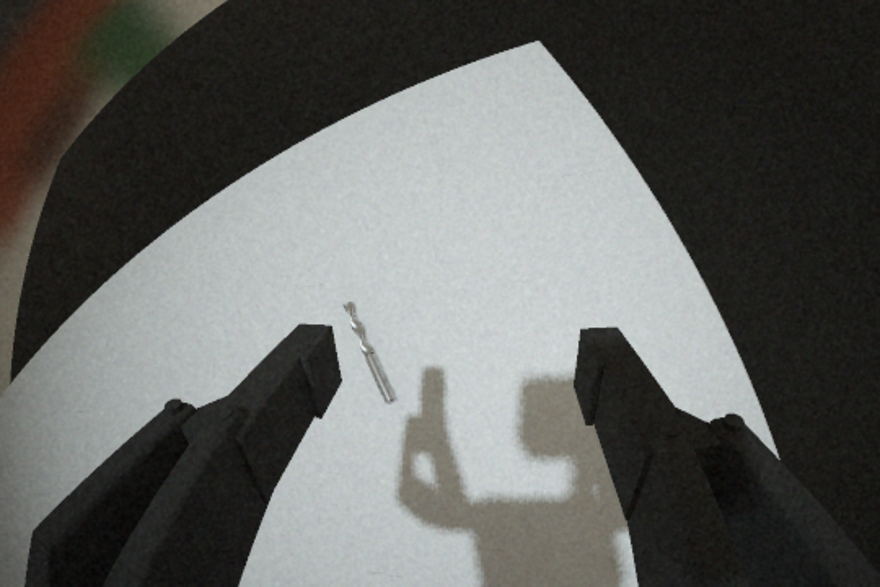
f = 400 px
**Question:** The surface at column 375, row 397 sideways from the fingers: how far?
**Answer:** left by 2.5 inches

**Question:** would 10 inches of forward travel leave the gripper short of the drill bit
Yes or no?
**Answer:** no

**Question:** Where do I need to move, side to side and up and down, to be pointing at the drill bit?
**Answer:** left by 2.6 inches, down by 2.7 inches

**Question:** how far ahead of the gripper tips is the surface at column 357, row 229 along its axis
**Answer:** approx. 7.5 inches

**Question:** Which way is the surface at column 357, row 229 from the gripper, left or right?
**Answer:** left

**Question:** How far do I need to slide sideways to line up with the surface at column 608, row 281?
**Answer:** right by 3.4 inches

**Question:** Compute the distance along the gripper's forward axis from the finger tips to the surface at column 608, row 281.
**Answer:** approx. 5.1 inches

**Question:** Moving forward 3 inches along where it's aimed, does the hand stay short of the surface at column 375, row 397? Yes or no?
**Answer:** yes

